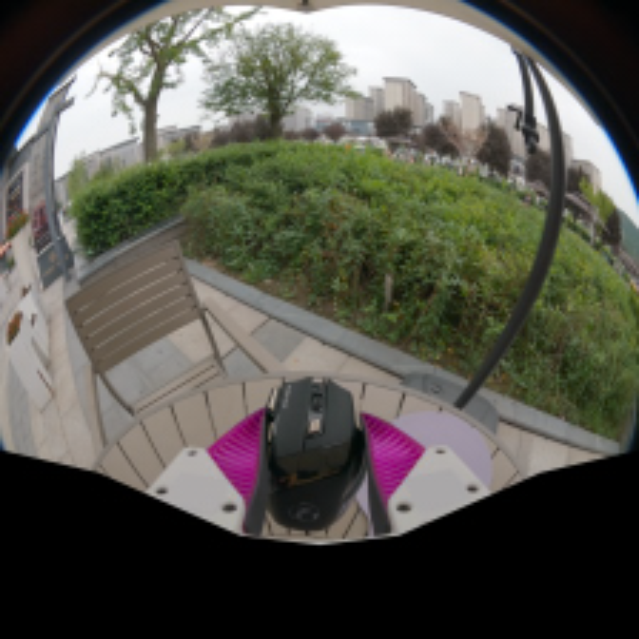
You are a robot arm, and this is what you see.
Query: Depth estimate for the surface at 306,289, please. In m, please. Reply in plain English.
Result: The z-distance from the camera to the surface at 306,289 is 1.91m.
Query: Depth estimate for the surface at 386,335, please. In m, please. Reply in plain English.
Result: The z-distance from the camera to the surface at 386,335 is 1.55m.
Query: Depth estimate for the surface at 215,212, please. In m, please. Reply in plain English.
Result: The z-distance from the camera to the surface at 215,212 is 1.99m.
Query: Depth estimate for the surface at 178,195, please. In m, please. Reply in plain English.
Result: The z-distance from the camera to the surface at 178,195 is 2.46m.
